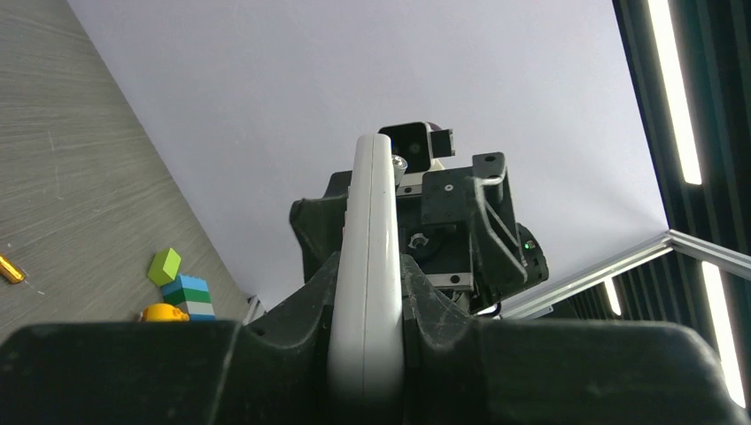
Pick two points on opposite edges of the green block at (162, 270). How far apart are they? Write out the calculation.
Real size ≈ 5.3 cm
Edges: (157, 284), (172, 249)
Size in the image = √((172 - 157)² + (284 - 249)²) = 38 px
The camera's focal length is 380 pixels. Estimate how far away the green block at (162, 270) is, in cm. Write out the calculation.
Depth = focal length · real size / size in the image = 380 · 5.3 / 38 = 53.0 cm
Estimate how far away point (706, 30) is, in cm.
179.8
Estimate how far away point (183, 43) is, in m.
0.69
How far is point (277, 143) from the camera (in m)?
0.75
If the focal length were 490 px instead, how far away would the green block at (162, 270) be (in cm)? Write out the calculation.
Depth = focal length · real size / size in the image = 490 · 5.3 / 38 = 68.3 cm
